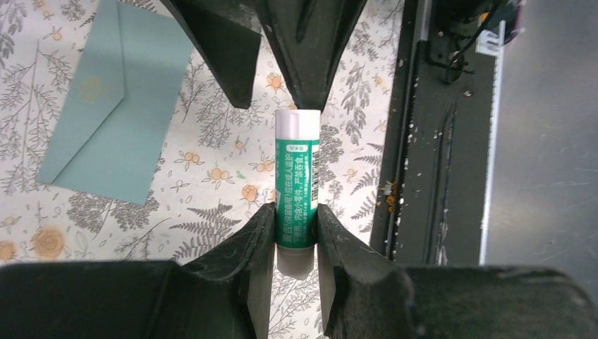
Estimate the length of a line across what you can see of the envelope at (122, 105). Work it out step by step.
Real size ≈ 11.0 cm
Endpoints: (70, 88), (169, 121)
Size in the image = √((169 - 70)² + (121 - 88)²) = 104 px
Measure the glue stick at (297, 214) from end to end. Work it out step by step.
Real size ≈ 7.4 cm
Endpoints: (297, 109), (297, 279)
Size in the image = 279 - 109 = 170 px
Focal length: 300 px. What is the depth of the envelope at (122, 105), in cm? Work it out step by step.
Distance from the camera = focal length · real size / size in the image = 300 · 11.0 / 104 = 31.7 cm
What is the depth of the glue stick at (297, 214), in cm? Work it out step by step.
Distance from the camera = focal length · real size / size in the image = 300 · 7.4 / 170 = 13.1 cm
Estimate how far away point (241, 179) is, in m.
0.353
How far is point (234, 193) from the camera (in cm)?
35.0
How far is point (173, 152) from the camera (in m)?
0.343
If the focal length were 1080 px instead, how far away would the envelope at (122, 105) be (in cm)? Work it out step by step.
Distance from the camera = focal length · real size / size in the image = 1080 · 11.0 / 104 = 114.2 cm
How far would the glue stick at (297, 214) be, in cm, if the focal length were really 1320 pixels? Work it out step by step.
Distance from the camera = focal length · real size / size in the image = 1320 · 7.4 / 170 = 57.5 cm
